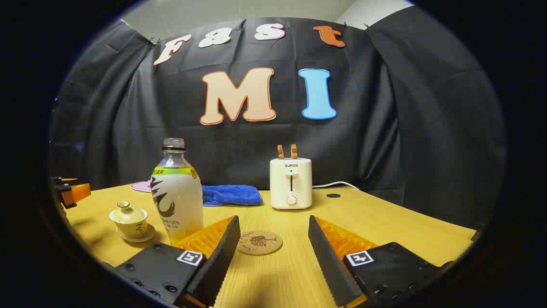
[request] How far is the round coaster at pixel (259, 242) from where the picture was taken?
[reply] 0.256 m
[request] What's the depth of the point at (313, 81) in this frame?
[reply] 0.734 m
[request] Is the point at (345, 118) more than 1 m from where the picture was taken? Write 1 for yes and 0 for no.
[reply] 0
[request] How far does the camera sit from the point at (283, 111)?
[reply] 0.756 m
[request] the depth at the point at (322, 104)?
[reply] 0.747 m
